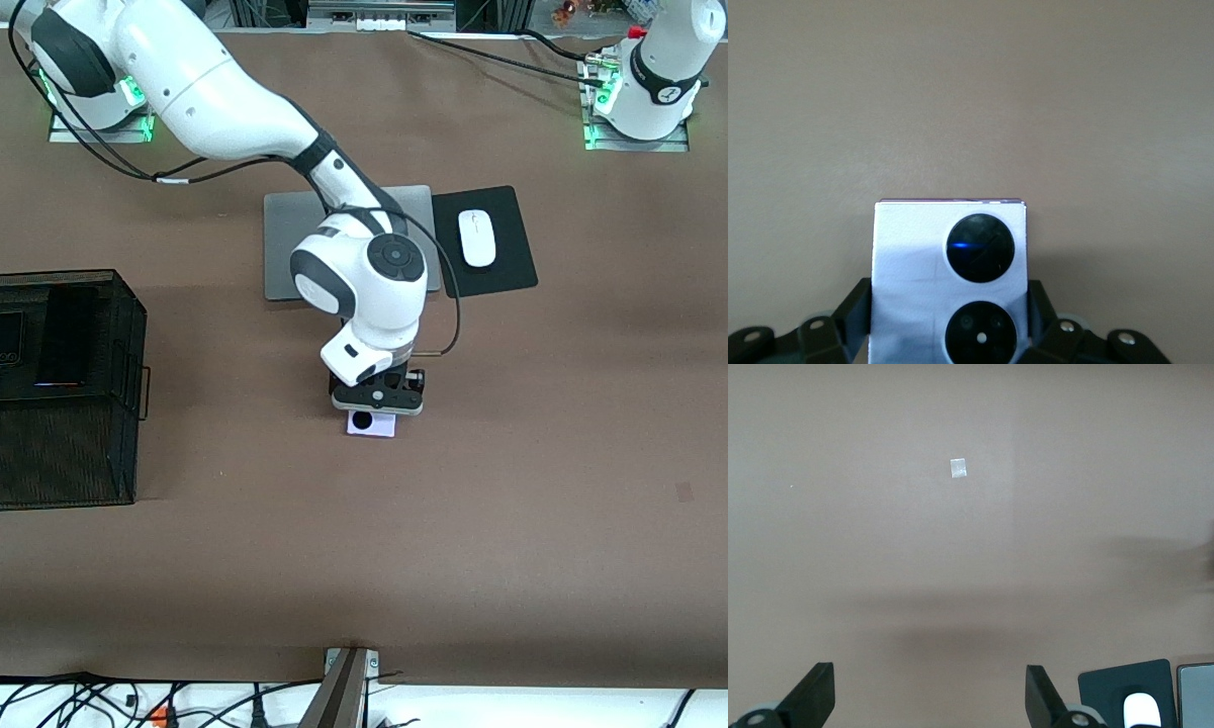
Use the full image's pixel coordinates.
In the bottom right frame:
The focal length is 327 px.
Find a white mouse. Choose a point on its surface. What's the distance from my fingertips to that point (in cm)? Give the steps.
Where the fingertips would meet: pixel (931, 671), depth ≈ 16.4 cm
White mouse: pixel (1141, 713), depth ≈ 55.5 cm
Ahead = object depth − fingertip depth = 55.5 − 16.4 = 39.1 cm
Right of the fingertips ≈ 33.8 cm
Down from the fingertips ≈ 22.1 cm
Total distance = √(ahead² + right² + down²) = √(39.1² + 33.8² + 22.1²) = 56.2 cm
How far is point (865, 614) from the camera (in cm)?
55.7
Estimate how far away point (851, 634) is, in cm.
56.0
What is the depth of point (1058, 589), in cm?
55.3
